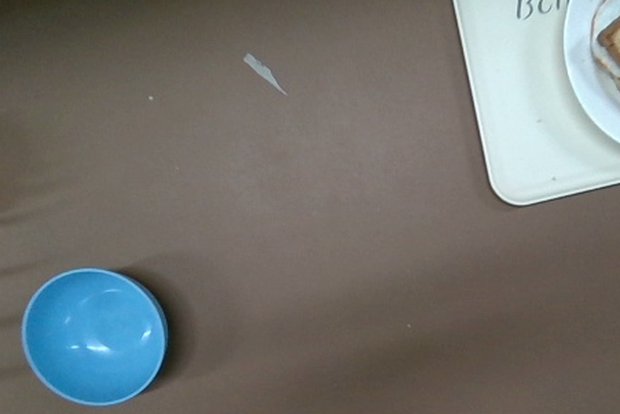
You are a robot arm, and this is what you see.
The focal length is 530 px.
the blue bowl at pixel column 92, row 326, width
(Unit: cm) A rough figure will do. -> 13 centimeters
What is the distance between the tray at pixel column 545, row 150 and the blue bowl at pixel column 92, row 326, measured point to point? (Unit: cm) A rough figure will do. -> 49 centimeters
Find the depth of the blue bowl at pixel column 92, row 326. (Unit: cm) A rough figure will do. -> 54 centimeters
